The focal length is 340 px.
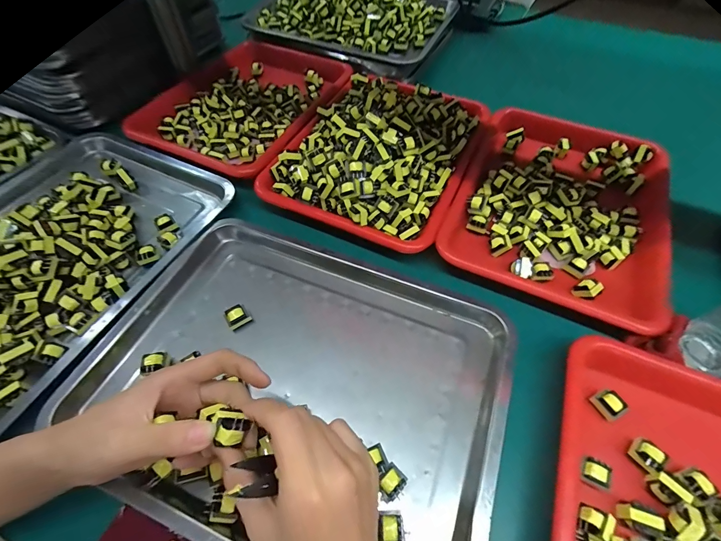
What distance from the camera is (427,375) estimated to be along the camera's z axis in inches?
13.77

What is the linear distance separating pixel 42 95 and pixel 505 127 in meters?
0.709

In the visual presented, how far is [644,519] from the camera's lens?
0.267 meters

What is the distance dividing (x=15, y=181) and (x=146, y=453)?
1.631 ft

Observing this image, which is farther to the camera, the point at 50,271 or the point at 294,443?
the point at 50,271

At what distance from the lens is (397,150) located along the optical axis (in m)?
0.430

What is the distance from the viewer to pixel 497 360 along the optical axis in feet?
1.127

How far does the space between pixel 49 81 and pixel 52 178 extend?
0.142 m

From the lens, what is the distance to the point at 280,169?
0.460 metres

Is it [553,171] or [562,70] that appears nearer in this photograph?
[553,171]

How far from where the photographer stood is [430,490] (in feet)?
0.954

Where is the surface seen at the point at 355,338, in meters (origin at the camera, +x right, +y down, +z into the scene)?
(-0.006, 0.075, 0.373)

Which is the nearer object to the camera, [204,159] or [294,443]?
[294,443]

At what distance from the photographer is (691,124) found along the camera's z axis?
0.818m

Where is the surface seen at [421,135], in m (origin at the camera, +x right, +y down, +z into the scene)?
(0.078, -0.175, 0.439)

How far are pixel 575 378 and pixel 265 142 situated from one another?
51.2 centimetres

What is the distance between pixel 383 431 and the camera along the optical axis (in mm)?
319

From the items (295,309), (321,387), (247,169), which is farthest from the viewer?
(247,169)

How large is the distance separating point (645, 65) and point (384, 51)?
64.2cm

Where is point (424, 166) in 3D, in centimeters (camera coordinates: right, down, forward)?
(8.5, -13.7, 44.8)

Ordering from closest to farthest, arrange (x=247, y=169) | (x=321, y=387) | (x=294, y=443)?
(x=294, y=443), (x=321, y=387), (x=247, y=169)

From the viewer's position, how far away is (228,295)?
15.68 inches

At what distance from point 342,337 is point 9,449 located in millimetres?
270
